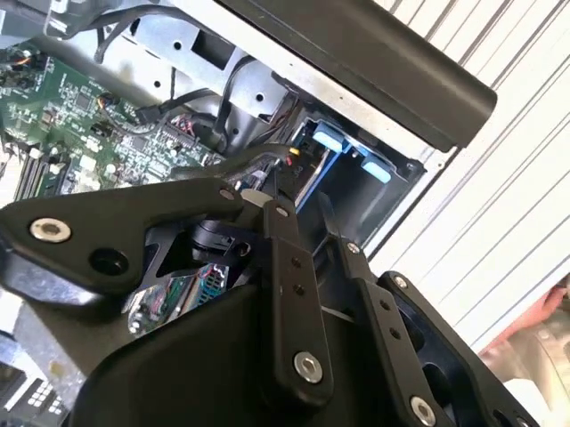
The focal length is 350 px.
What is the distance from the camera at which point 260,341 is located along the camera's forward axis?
0.073m

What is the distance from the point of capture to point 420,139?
17.4 centimetres

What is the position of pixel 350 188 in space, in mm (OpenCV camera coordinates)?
(53, -20, 283)

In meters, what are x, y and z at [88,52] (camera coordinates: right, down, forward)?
(-0.175, -0.143, 0.312)

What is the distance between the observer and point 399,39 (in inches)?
6.17

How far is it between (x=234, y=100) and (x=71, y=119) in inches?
7.27

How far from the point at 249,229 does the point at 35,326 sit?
0.201ft

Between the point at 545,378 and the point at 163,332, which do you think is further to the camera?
the point at 545,378

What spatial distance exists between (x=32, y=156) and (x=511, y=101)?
442 mm

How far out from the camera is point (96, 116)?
0.322 metres

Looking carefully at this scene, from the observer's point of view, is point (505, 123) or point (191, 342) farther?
point (505, 123)

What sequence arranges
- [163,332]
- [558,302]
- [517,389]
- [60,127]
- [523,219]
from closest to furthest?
[163,332], [60,127], [523,219], [517,389], [558,302]

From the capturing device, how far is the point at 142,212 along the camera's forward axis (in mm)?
83

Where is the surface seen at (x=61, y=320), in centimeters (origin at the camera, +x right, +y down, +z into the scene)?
(-4.0, 1.9, 6.3)

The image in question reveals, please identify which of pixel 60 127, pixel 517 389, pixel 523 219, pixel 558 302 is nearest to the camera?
pixel 60 127

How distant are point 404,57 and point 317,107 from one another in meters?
0.054

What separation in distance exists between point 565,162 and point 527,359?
418 mm

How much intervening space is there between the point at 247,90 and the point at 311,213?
0.418 feet

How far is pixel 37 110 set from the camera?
0.320 meters

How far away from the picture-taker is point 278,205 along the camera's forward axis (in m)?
0.123

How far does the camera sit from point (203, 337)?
0.068m

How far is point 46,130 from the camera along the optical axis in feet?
1.073
